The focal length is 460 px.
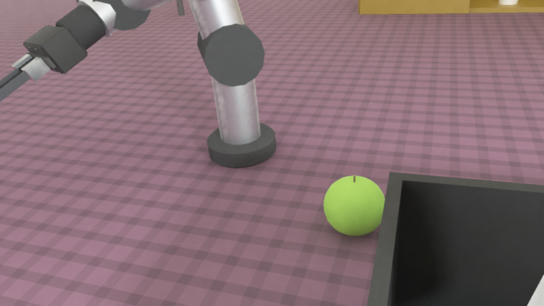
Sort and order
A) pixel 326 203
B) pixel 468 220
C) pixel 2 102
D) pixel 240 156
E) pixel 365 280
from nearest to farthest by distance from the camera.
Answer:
1. pixel 468 220
2. pixel 365 280
3. pixel 326 203
4. pixel 240 156
5. pixel 2 102

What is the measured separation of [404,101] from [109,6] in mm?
631

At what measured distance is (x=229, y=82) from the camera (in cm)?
74.5

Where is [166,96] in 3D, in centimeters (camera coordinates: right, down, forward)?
(-26.7, -14.2, 116.0)

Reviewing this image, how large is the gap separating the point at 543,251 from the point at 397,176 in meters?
0.150

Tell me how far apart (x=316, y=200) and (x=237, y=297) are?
0.220m

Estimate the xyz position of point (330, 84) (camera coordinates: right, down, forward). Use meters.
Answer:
(0.146, -0.172, 1.141)

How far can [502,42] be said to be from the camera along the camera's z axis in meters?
1.315

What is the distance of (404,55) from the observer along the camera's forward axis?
4.216 feet

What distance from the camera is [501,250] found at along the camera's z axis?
0.441 meters

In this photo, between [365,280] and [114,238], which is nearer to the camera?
[365,280]

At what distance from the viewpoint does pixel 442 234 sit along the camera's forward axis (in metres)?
0.452

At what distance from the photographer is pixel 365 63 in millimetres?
1254

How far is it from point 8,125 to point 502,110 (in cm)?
110.4

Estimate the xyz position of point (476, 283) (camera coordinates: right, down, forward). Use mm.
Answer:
(210, 134, 469)

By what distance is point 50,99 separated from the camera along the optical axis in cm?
121.3

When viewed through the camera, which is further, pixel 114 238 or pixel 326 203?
pixel 114 238

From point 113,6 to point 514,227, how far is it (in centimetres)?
69.2

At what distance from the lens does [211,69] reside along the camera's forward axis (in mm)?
728

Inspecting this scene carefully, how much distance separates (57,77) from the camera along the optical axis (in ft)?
4.530

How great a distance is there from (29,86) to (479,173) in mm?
1216

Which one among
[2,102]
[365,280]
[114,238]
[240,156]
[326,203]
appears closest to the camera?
[365,280]
